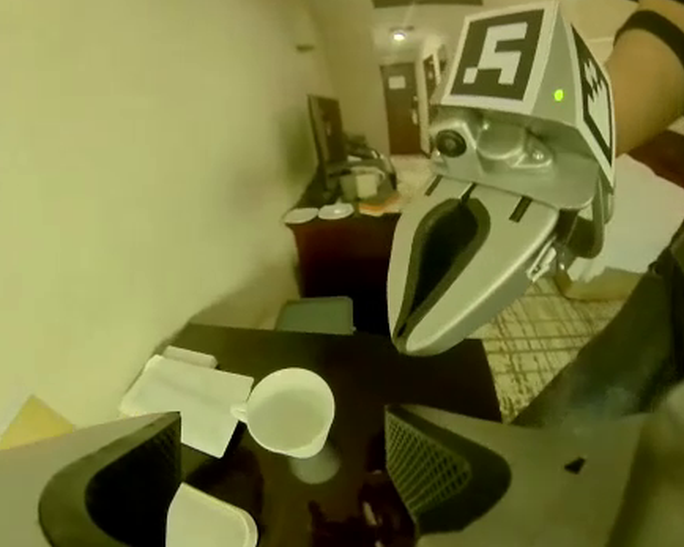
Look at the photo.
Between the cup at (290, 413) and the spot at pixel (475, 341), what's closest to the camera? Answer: The cup at (290, 413).
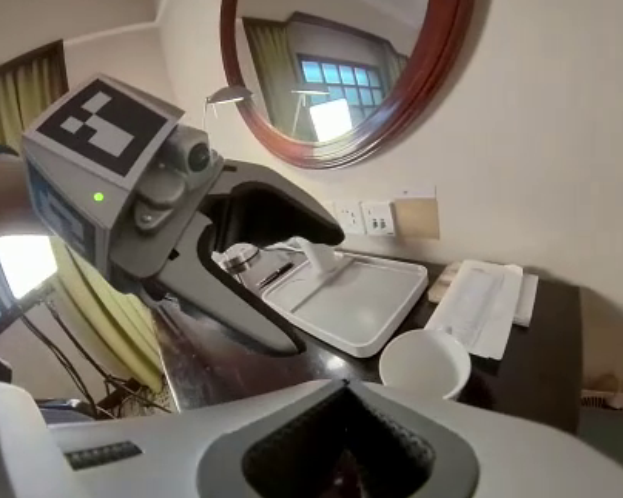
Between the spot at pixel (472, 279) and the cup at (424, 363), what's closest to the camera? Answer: The cup at (424, 363).
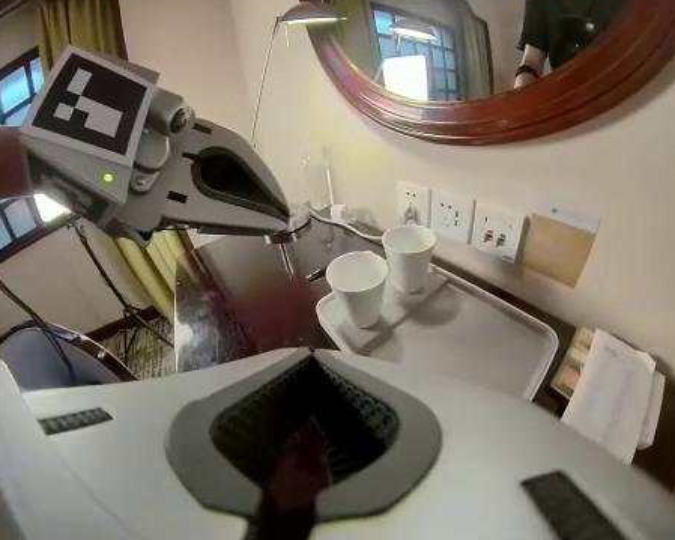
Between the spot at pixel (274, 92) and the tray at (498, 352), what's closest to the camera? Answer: The tray at (498, 352).
